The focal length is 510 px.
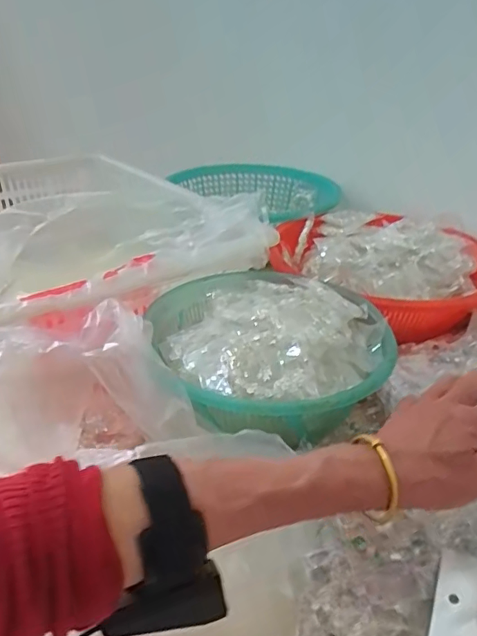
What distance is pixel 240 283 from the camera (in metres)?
0.54

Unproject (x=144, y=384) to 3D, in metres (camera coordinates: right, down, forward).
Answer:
(-0.071, 0.051, 0.388)

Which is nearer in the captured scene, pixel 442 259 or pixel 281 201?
pixel 442 259

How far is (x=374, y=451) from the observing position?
306mm

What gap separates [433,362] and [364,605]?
0.27 metres

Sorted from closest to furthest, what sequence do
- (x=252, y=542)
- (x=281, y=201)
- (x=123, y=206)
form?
(x=252, y=542) → (x=123, y=206) → (x=281, y=201)

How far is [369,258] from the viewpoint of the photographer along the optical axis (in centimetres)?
63.9

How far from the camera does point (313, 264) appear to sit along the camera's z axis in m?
0.68

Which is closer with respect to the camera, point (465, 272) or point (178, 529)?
point (178, 529)

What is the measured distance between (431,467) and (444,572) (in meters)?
0.07

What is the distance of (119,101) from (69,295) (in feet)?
0.65

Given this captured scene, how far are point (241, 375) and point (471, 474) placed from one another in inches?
7.17

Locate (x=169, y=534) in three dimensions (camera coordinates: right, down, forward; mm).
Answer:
(-35, 110, 259)

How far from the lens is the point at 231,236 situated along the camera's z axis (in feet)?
1.86

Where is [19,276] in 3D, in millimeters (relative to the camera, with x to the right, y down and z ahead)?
(-293, -55, 681)

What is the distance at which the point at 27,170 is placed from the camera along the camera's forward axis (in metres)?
0.84

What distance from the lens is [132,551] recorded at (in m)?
0.26

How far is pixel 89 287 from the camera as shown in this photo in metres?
0.46

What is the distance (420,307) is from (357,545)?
11.63 inches

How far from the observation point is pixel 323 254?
25.80 inches

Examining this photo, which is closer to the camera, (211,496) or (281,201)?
(211,496)

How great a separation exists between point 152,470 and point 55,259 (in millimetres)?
466

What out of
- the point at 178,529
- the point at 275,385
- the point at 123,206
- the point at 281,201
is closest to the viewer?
the point at 178,529
